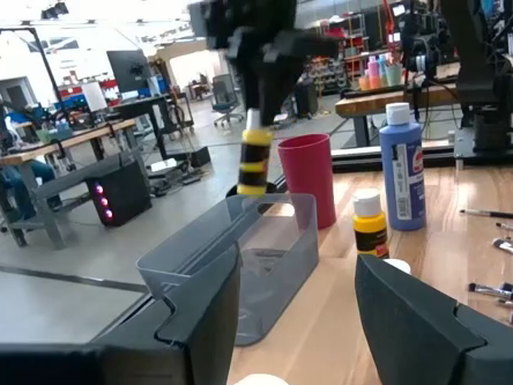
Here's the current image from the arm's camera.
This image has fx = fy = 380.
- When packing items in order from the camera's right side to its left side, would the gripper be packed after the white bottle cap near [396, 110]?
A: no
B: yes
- B
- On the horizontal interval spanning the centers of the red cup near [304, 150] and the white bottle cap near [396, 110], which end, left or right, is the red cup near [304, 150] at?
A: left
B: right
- A
